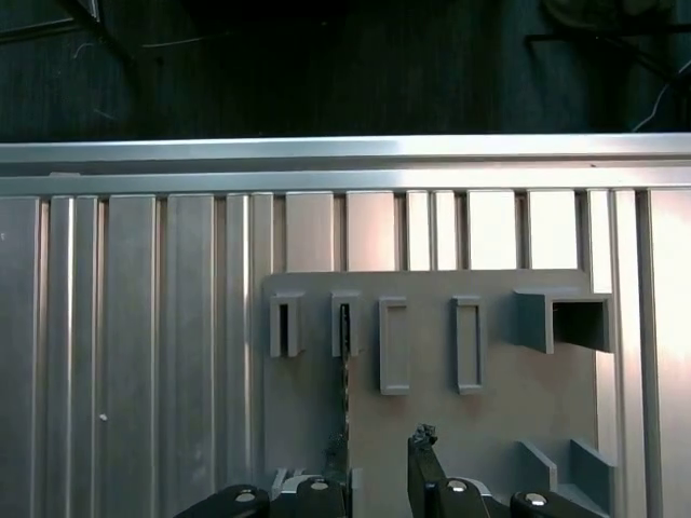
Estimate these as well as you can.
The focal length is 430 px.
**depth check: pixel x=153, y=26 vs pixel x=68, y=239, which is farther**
Pixel x=153, y=26 is more distant.

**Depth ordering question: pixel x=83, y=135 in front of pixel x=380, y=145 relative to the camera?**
no

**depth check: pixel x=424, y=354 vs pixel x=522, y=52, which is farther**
Pixel x=522, y=52.

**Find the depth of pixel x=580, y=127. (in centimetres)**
I'd say 108.0 centimetres.

